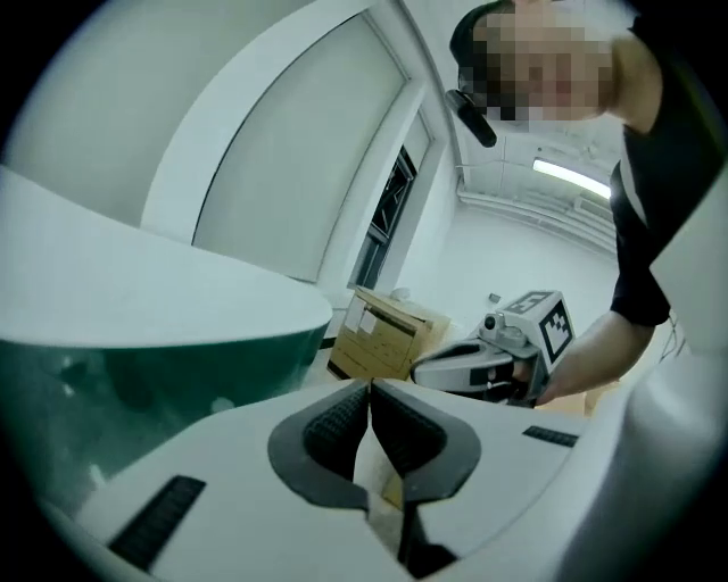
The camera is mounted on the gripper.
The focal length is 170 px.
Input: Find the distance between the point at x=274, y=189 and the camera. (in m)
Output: Relative to the camera, the point at x=274, y=189 sits at a depth of 0.75 metres.
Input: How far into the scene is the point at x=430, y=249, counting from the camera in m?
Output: The camera is separated from the point at x=430, y=249 by 2.30 metres.
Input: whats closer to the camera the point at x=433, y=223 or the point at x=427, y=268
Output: From the camera's viewpoint, the closer of the point at x=433, y=223 and the point at x=427, y=268 is the point at x=433, y=223.
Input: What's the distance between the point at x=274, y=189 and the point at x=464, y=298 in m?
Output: The 3D distance between the point at x=274, y=189 and the point at x=464, y=298 comes to 2.93 metres.
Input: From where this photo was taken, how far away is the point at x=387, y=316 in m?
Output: The depth of the point at x=387, y=316 is 0.79 metres.
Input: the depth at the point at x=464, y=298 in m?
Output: Measured from the camera, the point at x=464, y=298 is 2.68 metres away.
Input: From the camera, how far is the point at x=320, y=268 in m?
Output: The z-distance from the camera to the point at x=320, y=268 is 1.19 metres.
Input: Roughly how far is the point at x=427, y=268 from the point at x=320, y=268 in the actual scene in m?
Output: The distance from the point at x=427, y=268 to the point at x=320, y=268 is 1.74 metres.
